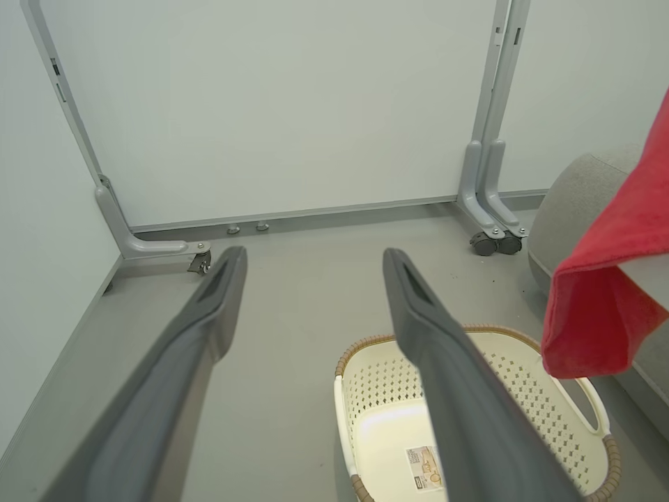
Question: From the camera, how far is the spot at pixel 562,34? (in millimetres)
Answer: 791

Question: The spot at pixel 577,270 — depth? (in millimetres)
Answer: 189

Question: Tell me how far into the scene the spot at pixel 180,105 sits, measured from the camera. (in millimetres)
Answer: 723

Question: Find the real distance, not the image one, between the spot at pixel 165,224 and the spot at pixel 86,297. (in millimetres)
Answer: 310

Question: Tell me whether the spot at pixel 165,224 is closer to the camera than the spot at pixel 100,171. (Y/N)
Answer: N

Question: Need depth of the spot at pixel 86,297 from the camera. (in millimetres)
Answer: 621

